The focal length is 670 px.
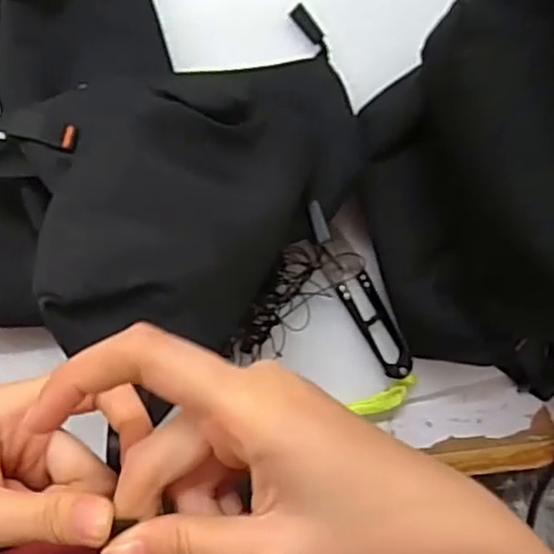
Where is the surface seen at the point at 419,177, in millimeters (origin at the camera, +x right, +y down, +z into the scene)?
(77, -51, 400)

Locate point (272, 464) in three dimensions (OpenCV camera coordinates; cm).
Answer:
(-0.2, 5.6, 19.1)

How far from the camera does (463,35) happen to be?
379 mm

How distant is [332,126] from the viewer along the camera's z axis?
0.40m

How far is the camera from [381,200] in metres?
0.41

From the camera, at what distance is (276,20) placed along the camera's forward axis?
16.90 inches

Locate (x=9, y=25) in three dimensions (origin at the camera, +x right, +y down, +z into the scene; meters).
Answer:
(-0.136, -0.123, 0.355)

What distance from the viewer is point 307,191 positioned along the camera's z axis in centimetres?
37.8

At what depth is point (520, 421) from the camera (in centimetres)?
44.7

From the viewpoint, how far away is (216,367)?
0.644ft

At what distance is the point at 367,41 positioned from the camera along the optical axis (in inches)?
17.27

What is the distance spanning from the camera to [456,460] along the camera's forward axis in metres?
0.44

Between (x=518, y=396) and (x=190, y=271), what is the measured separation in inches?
10.27

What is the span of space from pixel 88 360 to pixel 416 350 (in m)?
0.27

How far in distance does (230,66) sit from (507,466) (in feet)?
1.00
